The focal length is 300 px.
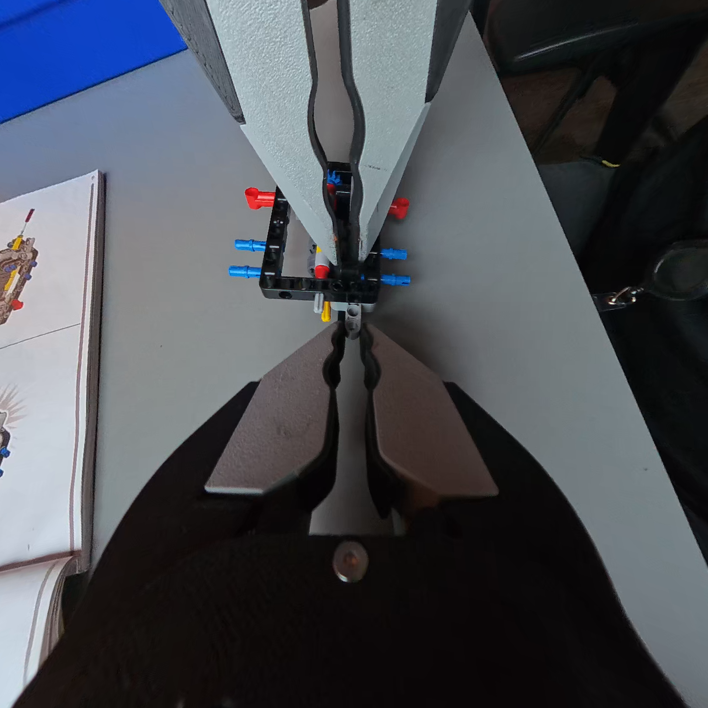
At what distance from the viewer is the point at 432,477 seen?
0.220ft

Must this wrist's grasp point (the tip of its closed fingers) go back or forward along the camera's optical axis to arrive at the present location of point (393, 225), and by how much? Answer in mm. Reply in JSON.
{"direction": "forward", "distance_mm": 30}

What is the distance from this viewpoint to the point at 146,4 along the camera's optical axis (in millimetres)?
234

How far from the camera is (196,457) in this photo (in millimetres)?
72

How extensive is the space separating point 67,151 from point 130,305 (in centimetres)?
17.7

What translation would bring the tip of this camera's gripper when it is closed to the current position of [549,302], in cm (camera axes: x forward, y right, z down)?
(0.2, 10.2, -1.2)

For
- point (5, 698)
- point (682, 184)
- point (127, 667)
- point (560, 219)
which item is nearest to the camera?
point (127, 667)

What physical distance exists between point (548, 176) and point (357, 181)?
29.0cm

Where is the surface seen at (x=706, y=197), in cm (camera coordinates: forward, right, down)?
(16.6, 19.7, -8.7)

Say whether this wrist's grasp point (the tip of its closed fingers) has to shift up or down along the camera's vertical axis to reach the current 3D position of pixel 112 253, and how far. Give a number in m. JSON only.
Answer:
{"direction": "up", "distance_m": 0.056}

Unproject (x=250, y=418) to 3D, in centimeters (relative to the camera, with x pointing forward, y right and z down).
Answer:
(8.2, -2.9, 1.8)

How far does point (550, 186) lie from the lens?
0.293 meters

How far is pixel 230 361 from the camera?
0.172 meters

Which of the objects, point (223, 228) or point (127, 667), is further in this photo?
point (223, 228)

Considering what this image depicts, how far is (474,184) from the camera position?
0.182m

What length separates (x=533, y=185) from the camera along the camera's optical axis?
6.91 inches

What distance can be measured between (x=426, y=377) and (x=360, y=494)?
0.077 meters

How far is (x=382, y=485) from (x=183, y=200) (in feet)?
0.787

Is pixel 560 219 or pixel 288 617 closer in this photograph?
pixel 288 617

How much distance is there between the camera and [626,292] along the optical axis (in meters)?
0.178

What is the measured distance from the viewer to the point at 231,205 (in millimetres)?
206

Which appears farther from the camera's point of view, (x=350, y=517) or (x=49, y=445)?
(x=49, y=445)

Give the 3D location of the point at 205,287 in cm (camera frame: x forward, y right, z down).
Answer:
(19.0, -9.5, -4.2)

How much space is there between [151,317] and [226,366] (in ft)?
0.216

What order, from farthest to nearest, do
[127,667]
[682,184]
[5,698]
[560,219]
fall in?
[560,219] → [682,184] → [5,698] → [127,667]

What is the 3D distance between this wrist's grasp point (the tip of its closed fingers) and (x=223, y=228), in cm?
12.3
